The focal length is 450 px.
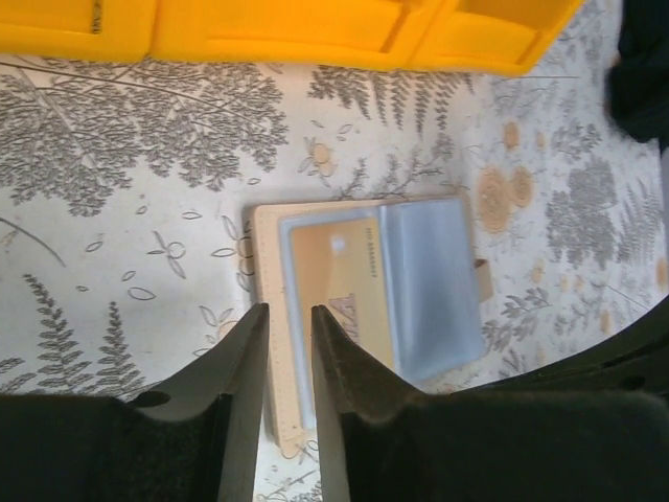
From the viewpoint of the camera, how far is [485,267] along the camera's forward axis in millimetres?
305

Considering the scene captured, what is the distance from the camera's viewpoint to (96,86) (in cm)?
15.0

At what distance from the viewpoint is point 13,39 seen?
0.383 ft

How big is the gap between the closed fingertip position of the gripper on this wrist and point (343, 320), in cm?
6.5

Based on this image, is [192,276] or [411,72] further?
[411,72]

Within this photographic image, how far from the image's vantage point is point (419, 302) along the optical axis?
0.25 m

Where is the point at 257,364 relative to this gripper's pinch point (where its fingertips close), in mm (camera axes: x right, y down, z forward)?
(-3, 5, -48)

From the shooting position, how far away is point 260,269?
18.4 centimetres

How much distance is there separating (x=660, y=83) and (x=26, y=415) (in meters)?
0.56

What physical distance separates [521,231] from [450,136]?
102 millimetres

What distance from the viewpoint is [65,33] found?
0.12 m

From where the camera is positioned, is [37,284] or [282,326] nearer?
[37,284]

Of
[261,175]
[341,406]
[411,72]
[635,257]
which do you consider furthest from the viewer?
[635,257]

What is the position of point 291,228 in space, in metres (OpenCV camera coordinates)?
(-0.019, -0.009, 0.188)

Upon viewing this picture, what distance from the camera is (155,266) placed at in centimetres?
16.1

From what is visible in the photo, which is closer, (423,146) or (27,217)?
(27,217)

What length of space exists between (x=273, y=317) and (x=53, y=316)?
0.276ft

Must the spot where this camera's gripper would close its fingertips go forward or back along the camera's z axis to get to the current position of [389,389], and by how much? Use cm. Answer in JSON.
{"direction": "back", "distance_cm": 6.9}

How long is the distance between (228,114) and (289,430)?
0.14 meters

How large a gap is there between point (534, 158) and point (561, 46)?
11.5 centimetres

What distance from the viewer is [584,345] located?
1.338 ft

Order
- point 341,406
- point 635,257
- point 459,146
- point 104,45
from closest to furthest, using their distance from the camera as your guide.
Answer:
point 341,406
point 104,45
point 459,146
point 635,257

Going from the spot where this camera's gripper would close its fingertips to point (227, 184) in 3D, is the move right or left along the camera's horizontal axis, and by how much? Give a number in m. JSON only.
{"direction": "left", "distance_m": 0.029}

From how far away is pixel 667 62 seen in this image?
455mm

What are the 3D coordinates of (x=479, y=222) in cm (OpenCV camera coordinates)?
(9.4, -1.9, 30.4)

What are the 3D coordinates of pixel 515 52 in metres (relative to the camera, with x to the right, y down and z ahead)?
(0.113, -0.124, 0.291)

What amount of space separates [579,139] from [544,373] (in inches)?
11.01
